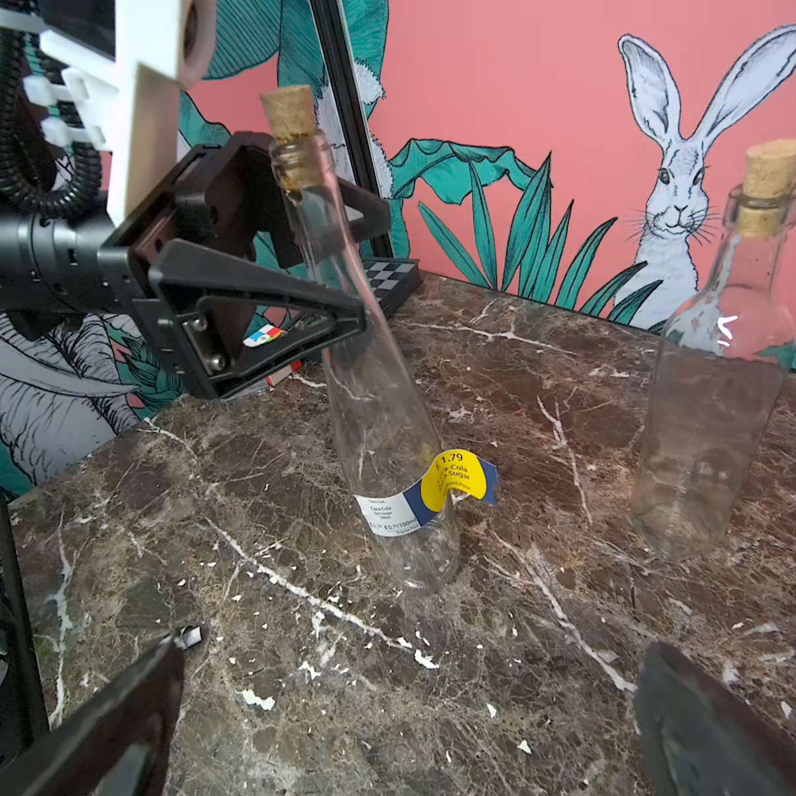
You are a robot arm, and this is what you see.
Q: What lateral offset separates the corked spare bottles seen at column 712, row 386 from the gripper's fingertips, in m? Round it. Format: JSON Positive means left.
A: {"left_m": -0.17}
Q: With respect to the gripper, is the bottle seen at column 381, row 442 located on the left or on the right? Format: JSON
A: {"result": "left"}
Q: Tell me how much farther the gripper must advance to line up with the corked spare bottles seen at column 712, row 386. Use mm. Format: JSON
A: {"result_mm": 167}
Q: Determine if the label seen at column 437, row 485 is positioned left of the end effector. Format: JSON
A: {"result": false}
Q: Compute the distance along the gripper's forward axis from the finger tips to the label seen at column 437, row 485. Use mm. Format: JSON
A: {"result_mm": 173}
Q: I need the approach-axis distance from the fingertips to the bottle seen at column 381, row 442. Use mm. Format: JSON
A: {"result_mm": 155}
